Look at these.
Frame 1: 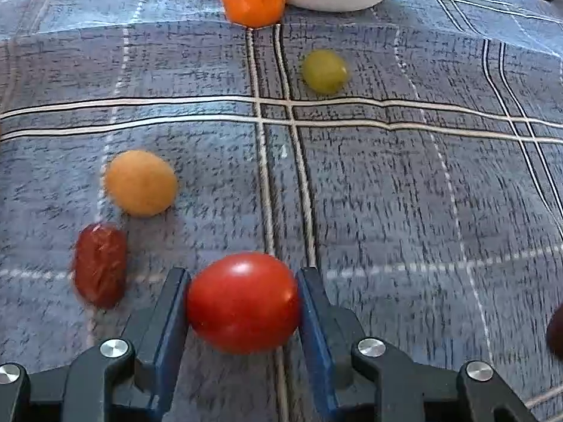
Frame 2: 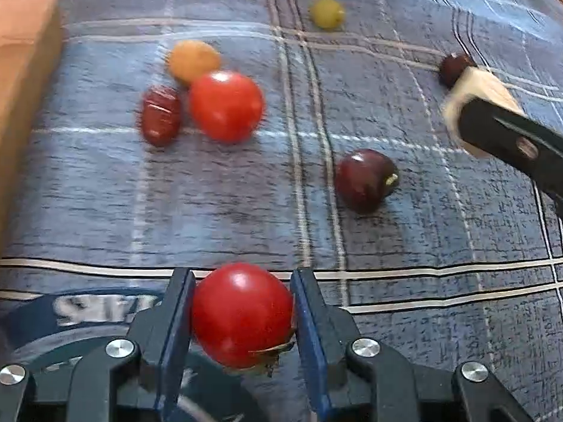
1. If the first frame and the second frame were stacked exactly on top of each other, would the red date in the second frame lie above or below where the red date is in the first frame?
Above.
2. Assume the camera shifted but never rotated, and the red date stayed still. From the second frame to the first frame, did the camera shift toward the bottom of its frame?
No.
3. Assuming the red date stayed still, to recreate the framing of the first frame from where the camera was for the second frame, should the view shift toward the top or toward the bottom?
Toward the top.
